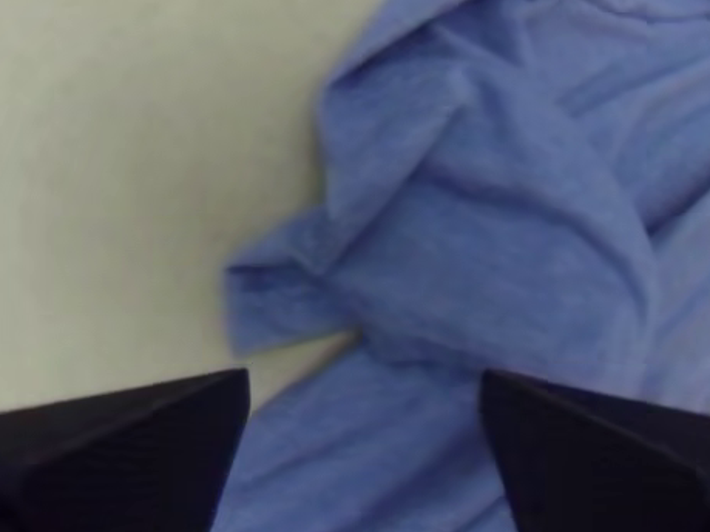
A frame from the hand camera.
> Verify: point <692, 16> has smaller depth from the camera than point <266, 198>.
no
> Figure out whether point <699, 196> or point <405, 477> is nearer the camera.
point <405, 477>
> Point <446, 173> is how far from the camera? Roughly is fine. Say it as you would aloud.
eighteen centimetres
> What's the length of the vector from point <405, 477> to point <699, 196>? Roughly is fine. Say it as you would aloud.
twenty-one centimetres
> Give me the direct distance from point <446, 173> to point <266, 198>. Roughly is fine. Say it as you would aloud.
seven centimetres
> How far does the camera sit from point <520, 175>? Roughly is fine. Say it as you would aloud.
eighteen centimetres
> Report the depth value at point <366, 90>. Roughly is fine. Say it as you would aloud.
nineteen centimetres
